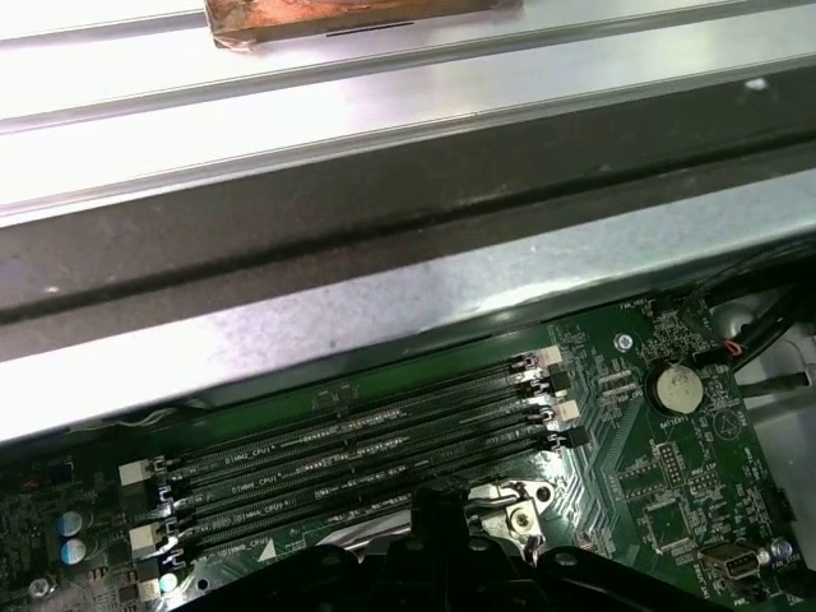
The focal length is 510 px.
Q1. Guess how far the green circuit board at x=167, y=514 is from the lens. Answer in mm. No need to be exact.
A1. 168mm

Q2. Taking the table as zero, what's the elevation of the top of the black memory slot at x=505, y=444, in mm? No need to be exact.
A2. 18mm

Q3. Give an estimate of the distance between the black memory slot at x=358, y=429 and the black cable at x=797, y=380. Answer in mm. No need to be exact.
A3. 204mm

